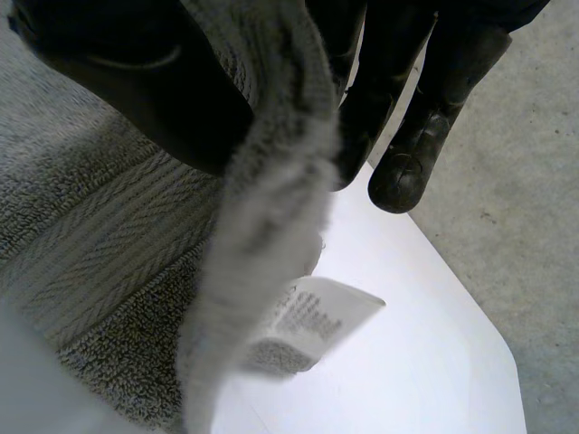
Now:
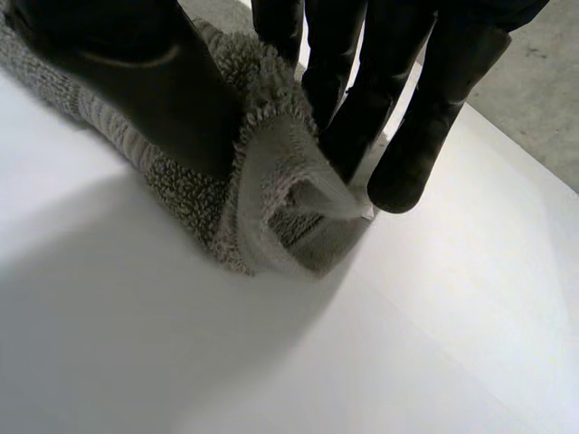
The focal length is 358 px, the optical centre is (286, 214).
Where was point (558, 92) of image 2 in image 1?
[501, 253]
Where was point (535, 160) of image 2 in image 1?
[474, 304]
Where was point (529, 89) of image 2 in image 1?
[479, 244]
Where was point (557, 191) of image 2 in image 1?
[488, 338]
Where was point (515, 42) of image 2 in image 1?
[473, 203]
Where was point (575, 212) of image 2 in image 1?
[499, 362]
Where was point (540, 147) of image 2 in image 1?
[481, 293]
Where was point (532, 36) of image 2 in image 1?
[487, 203]
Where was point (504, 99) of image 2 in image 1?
[458, 245]
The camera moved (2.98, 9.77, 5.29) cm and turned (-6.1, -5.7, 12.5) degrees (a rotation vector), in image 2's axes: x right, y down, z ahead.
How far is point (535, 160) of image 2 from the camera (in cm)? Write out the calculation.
In image 1: (474, 304)
Lens distortion: small
Without the rotation = (474, 304) rotated by (6.1, 5.7, -12.5) degrees = (530, 221)
Shift in y = 221 - 160 = 61 px
Pixels from centre = 221 - 214 = 7 px
Depth = (focal length × move down - pixels from centre × move ahead) / shift = (358 × 9.77 - 7 × 5.29) / 61 = (3497.66 - 37.03) / 61 = 3460.63 / 61 = 56.7 cm
